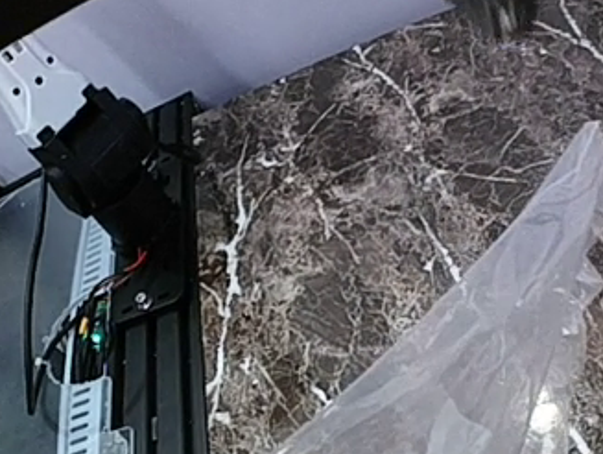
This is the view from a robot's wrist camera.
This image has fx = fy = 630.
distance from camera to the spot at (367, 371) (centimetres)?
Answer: 36.5 centimetres
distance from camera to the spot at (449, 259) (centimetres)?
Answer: 42.1 centimetres
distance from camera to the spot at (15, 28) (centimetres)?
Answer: 12.9 centimetres
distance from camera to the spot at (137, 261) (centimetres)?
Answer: 52.5 centimetres
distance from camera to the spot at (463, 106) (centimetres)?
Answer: 51.9 centimetres
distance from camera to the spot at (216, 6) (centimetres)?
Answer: 64.0 centimetres
